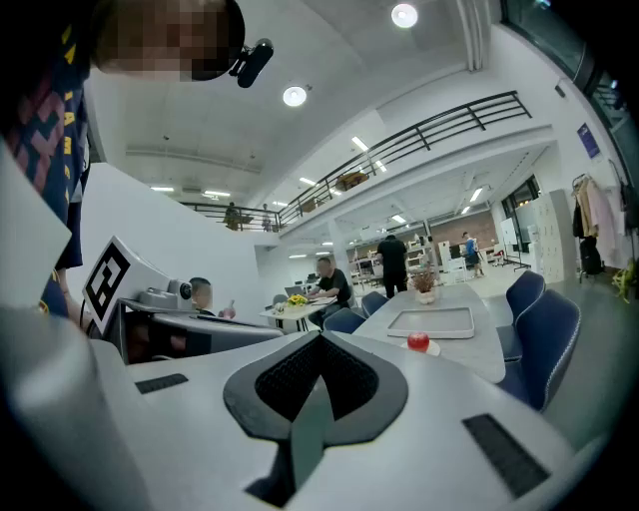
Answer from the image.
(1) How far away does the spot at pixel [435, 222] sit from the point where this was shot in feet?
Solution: About 17.5 ft.
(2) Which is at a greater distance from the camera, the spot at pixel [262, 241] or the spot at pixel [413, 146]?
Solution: Farther: the spot at pixel [262, 241]
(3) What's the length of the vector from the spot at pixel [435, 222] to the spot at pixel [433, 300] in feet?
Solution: About 20.7 ft apart.
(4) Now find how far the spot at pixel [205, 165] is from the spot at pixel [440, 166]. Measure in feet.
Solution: That's roughly 22.4 ft.
